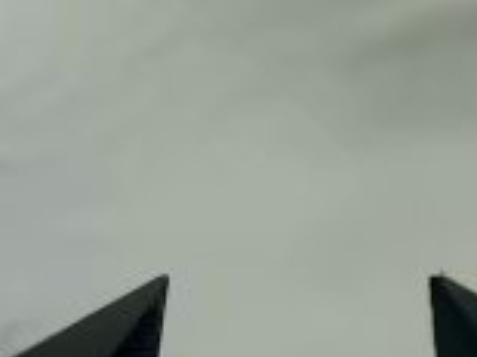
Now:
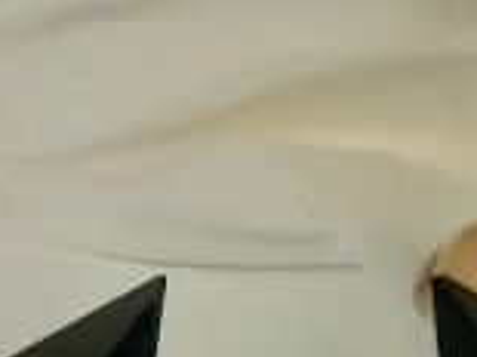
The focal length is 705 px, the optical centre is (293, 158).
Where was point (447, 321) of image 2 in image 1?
on the gripper
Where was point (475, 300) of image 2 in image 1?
on the gripper
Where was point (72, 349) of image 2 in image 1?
on the gripper
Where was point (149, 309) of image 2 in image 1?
on the gripper
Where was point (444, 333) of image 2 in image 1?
on the gripper
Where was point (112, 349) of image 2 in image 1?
on the gripper
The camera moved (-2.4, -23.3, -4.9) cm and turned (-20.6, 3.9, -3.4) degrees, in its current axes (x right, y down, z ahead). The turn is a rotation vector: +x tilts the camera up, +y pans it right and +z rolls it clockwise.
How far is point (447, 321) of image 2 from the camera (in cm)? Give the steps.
Same point in image 1: it moves with the camera, so can't triangulate
Estimated depth ≈ 18.3 cm
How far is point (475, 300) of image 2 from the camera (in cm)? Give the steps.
Same point in image 1: it moves with the camera, so can't triangulate
Estimated depth ≈ 17.6 cm
